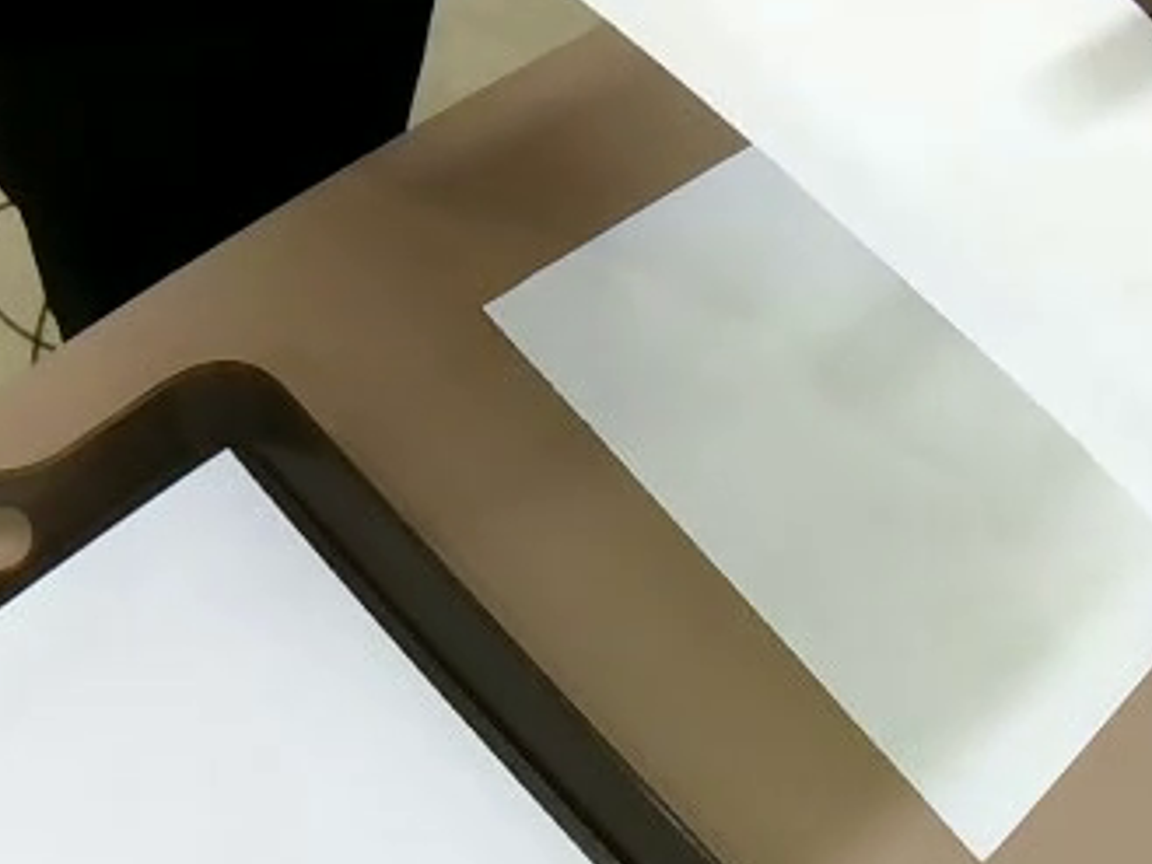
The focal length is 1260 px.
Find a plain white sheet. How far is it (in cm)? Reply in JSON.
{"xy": [950, 564], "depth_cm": 50.7}
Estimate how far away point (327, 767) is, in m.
0.422
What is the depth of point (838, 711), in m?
0.474
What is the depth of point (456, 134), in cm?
53.1
